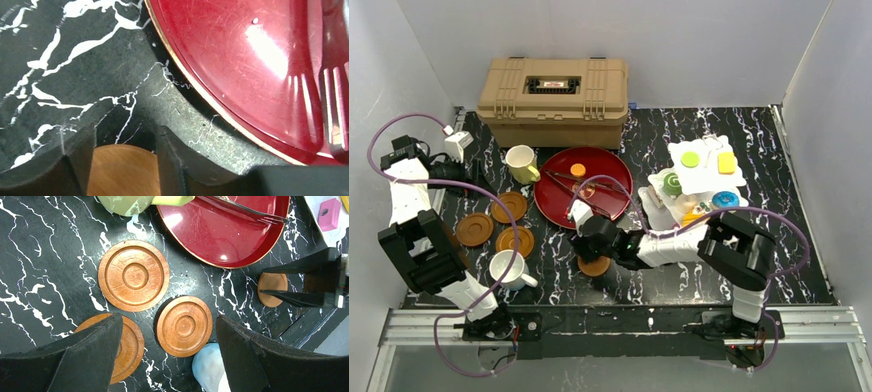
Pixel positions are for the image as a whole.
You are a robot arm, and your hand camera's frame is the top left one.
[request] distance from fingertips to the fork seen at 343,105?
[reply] ~0.121 metres.
